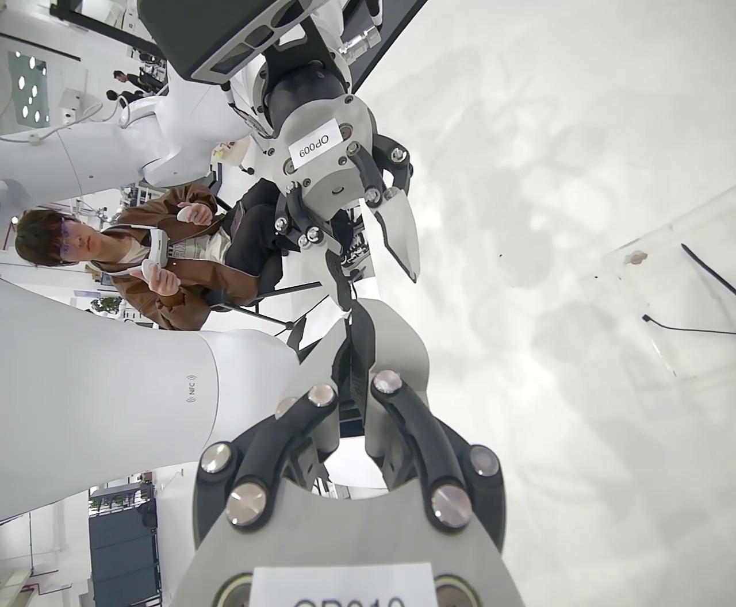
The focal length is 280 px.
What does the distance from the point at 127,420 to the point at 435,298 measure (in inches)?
15.58

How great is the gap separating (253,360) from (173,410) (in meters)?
0.130

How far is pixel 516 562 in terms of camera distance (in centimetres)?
21.9

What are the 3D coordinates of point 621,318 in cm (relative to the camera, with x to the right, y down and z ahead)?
(18.9, 1.2, 18.4)

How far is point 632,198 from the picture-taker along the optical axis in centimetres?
18.1

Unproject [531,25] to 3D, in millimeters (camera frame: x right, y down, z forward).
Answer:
(167, -265, 232)

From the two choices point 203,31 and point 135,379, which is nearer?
point 203,31

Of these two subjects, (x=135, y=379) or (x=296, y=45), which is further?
(x=135, y=379)

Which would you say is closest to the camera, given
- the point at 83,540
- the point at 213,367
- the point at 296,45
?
the point at 296,45

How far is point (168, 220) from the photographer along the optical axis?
3.337 feet

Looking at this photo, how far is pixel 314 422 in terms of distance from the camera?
0.076 metres

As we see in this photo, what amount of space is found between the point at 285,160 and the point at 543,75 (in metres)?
0.249

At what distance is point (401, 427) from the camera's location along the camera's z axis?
0.236ft

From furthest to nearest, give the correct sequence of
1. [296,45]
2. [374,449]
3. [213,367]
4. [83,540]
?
[83,540]
[213,367]
[296,45]
[374,449]

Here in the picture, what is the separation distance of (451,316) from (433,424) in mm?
230

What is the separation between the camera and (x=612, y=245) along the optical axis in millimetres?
190

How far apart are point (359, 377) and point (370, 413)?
0.076 ft

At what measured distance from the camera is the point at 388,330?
0.098 m

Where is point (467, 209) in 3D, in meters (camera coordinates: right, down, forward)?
(0.113, -0.094, 0.280)

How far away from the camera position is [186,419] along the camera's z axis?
14.78 inches

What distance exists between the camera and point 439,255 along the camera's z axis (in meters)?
0.303

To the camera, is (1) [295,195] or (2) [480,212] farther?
(2) [480,212]

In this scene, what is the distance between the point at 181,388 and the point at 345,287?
335mm
